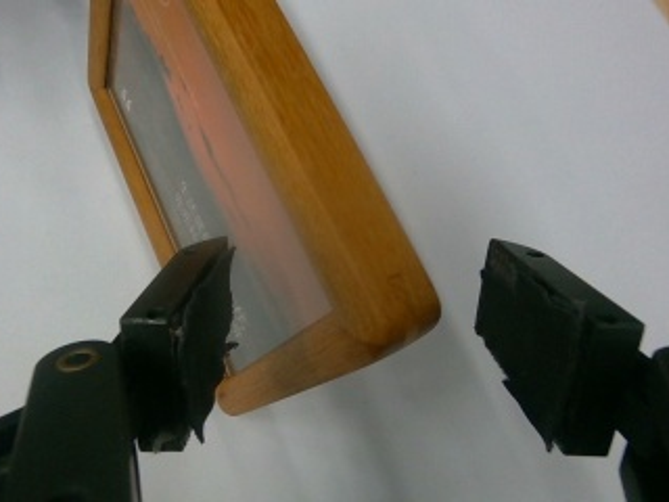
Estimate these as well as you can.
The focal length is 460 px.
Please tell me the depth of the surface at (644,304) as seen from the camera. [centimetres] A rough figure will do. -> 23 centimetres
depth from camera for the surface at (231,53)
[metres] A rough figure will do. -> 0.10 metres
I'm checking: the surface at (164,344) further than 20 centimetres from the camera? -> nope
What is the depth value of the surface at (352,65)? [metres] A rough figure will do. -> 0.24 metres
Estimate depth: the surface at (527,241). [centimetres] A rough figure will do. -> 23 centimetres
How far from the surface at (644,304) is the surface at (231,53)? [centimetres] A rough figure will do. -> 22 centimetres
